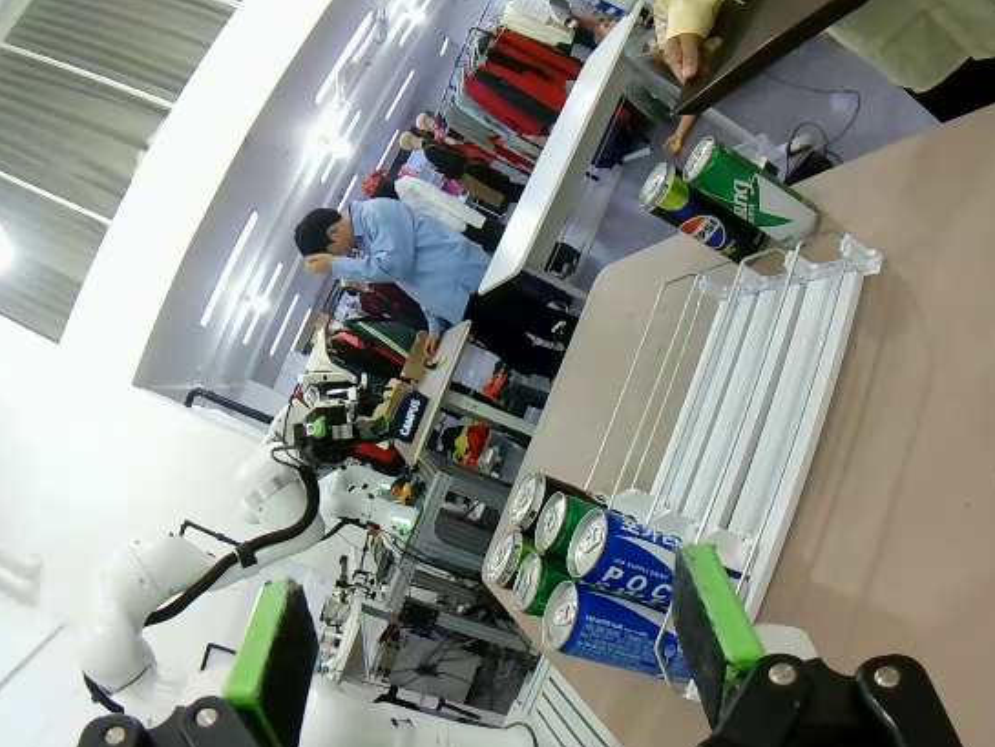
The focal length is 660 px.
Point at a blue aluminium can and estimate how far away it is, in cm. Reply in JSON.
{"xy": [619, 556], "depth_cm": 44.1}
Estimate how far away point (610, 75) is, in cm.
203.9
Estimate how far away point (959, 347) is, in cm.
38.5
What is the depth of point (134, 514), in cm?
367.7
